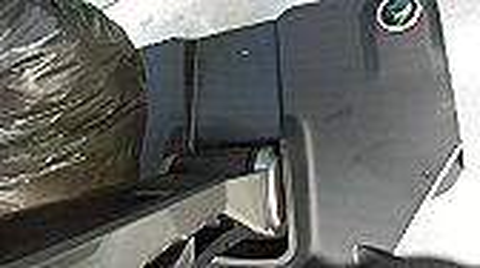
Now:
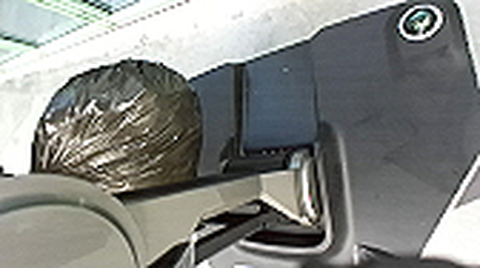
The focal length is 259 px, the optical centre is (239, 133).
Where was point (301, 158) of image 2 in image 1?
[266, 157]
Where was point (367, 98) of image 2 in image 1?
[338, 91]
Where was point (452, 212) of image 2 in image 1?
[418, 217]
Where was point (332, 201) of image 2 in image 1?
[298, 206]
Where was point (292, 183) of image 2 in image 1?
[258, 188]
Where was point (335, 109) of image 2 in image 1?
[303, 102]
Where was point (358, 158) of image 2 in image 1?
[326, 158]
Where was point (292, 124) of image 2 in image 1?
[252, 115]
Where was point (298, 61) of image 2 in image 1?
[261, 43]
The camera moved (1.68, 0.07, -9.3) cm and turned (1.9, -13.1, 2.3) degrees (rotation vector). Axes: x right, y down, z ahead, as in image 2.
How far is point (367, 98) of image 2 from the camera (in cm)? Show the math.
Same point in image 1: (338, 91)
Lens distortion: small
With the camera's turn undone = (338, 91) rotated by (-1.9, 13.1, -2.3) degrees = (411, 89)
Shift in x = 411 - 367 = 44 px
Pixels from centre = 411 - 239 = 172 px
Depth = (focal length * move right - pixels from centre * move ahead) / shift = (259 * 1.68 - 172 * (-9.3)) / 44 = (435.12 - (-1599.6)) / 44 = 2034.72 / 44 = 46.2 cm
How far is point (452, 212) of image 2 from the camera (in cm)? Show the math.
Same point in image 1: (418, 217)
Lens distortion: small
With the camera's turn undone = (418, 217) rotated by (-1.9, 13.1, -2.3) degrees = (532, 237)
Shift in x = 532 - 452 = 80 px
Pixels from centre = 532 - 239 = 293 px
Depth = (focal length * move right - pixels from centre * move ahead) / shift = (259 * 1.68 - 293 * (-9.3)) / 80 = (435.12 - (-2724.9)) / 80 = 3160.02 / 80 = 39.5 cm
